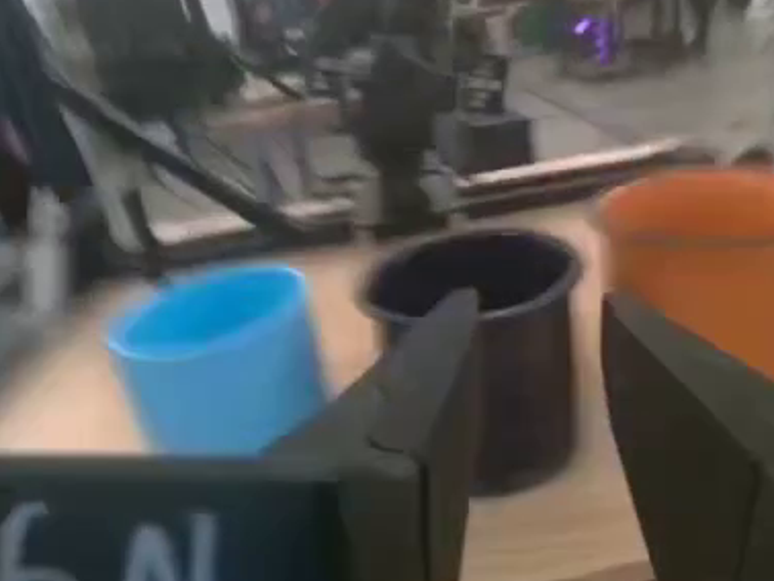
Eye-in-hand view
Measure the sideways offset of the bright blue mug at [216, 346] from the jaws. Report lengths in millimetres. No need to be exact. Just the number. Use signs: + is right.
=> -111
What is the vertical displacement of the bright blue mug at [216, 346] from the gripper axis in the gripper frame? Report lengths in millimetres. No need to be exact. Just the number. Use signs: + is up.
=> -84
